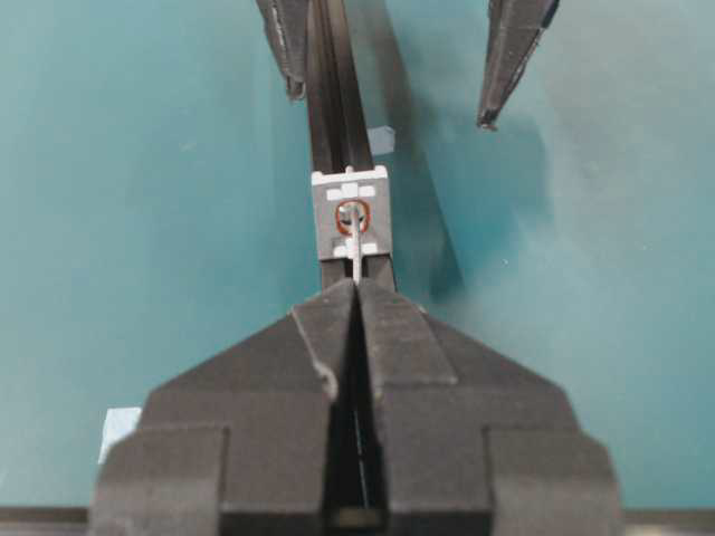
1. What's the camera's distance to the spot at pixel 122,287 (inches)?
9.6
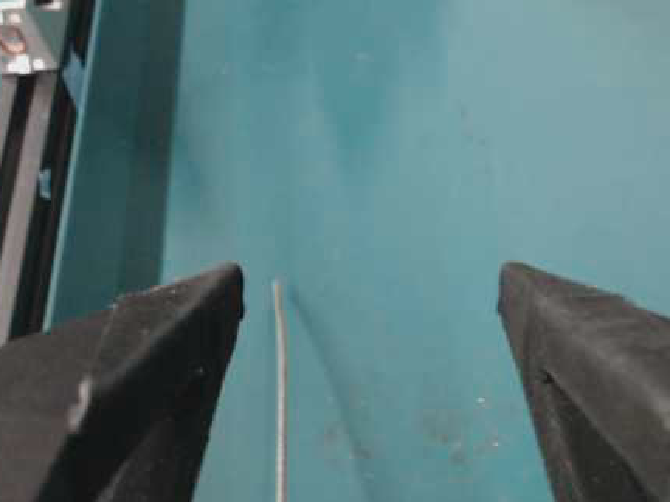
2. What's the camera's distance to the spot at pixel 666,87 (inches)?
13.6
